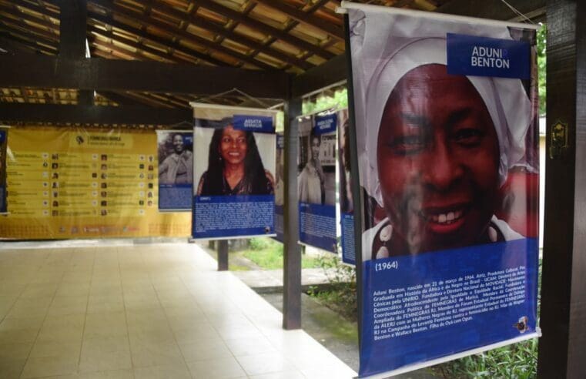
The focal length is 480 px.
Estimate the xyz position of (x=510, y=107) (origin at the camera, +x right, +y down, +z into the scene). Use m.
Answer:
(0.97, -0.37, 2.15)

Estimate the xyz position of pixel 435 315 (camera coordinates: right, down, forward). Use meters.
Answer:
(0.59, 0.52, 1.98)

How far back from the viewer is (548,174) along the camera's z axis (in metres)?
2.08

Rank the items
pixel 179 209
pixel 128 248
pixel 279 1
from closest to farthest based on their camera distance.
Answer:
pixel 279 1, pixel 179 209, pixel 128 248

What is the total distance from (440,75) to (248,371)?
2828 millimetres

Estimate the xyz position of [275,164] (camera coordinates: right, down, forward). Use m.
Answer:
(-0.19, -0.27, 5.21)

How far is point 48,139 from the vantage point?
810 centimetres

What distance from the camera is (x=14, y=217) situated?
310 inches

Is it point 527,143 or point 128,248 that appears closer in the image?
point 527,143

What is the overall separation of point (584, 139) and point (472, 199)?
1.63ft

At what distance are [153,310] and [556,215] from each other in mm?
4621

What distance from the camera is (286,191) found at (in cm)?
483

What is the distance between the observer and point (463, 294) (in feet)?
6.70

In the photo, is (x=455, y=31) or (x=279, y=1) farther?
(x=279, y=1)

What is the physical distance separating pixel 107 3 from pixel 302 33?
2.01 m

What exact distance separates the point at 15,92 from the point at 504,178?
30.1 feet

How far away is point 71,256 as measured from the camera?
883 centimetres

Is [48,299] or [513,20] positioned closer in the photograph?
[513,20]

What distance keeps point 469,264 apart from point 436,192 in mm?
360

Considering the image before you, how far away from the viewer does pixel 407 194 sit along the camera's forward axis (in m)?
1.92

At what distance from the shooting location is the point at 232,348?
4.34 m

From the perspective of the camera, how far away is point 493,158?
2121 millimetres

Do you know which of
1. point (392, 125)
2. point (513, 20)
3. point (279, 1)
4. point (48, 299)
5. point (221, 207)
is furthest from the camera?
point (48, 299)
